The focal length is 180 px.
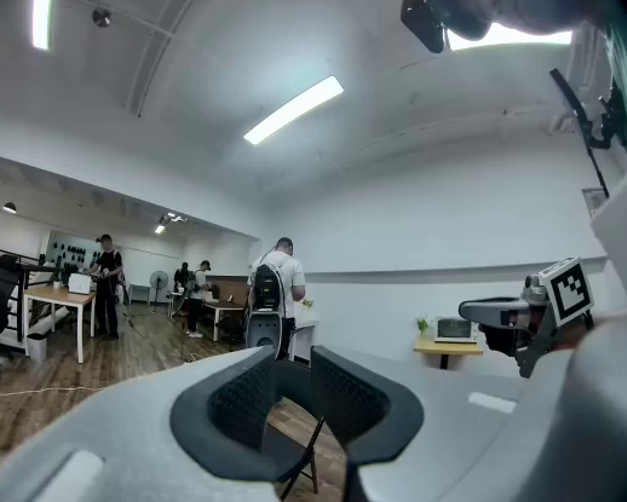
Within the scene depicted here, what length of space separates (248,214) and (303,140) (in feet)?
5.60

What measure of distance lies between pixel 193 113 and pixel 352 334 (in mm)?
3963

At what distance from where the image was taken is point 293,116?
163.4 centimetres

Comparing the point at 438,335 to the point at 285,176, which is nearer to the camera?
the point at 438,335

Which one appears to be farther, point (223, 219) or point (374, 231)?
point (223, 219)

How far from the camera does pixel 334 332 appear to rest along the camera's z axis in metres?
2.56

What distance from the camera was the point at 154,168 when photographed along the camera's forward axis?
6.429 feet

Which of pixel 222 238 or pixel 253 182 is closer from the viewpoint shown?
pixel 253 182

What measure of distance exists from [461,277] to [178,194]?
397.1cm

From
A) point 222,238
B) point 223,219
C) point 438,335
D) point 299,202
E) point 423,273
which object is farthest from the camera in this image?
point 222,238

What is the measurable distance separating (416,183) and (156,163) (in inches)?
145.93

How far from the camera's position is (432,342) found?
159.5 cm

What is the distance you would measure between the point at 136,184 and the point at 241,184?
6.103 feet

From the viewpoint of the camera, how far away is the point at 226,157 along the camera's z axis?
9.628 feet

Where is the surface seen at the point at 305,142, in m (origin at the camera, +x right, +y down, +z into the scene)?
(-0.091, -1.649, 2.541)

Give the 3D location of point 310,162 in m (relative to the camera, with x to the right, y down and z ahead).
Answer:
(-0.031, -1.513, 2.964)

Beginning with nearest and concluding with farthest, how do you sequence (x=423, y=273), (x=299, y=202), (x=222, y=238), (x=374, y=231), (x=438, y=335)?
(x=438, y=335) → (x=423, y=273) → (x=374, y=231) → (x=299, y=202) → (x=222, y=238)

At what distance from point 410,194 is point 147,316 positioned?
275.55 inches

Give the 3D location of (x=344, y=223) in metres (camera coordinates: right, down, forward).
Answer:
(0.476, -0.429, 2.791)

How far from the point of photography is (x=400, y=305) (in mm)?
2171

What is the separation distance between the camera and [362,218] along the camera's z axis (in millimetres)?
2636

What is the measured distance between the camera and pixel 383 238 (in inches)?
94.81

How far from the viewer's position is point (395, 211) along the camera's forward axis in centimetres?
238.6
